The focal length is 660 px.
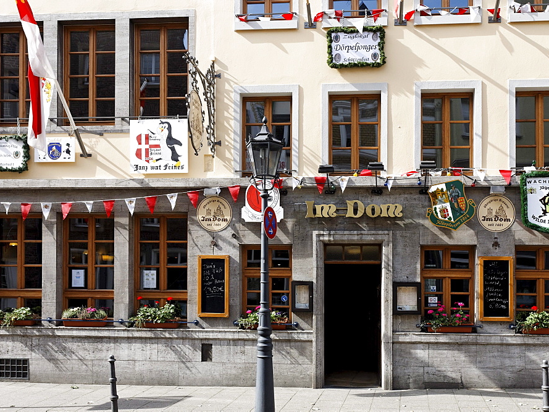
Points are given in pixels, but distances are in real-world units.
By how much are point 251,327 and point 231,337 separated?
43cm

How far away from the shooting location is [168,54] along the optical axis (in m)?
13.6

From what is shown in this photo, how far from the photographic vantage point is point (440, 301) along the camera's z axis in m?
12.7

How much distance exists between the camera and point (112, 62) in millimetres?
13734

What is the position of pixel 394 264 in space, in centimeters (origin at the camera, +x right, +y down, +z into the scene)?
(232, 113, 1258)

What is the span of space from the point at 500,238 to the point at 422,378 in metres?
3.04

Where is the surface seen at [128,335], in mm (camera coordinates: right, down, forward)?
(-2899, 2580, 13066)

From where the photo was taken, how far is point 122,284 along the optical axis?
13278 mm

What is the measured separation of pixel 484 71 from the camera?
1253 centimetres

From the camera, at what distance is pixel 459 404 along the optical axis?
11097 mm

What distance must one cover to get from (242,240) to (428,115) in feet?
14.6

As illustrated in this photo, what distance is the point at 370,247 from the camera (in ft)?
42.4

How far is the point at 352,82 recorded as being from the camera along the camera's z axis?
12.8 m

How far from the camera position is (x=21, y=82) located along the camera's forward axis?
13861 mm

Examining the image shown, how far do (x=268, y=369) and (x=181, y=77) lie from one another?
22.3ft

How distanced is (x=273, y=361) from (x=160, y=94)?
19.2 feet

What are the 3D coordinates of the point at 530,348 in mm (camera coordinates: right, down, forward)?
(4767, 2648, 12176)

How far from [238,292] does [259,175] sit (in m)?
4.05
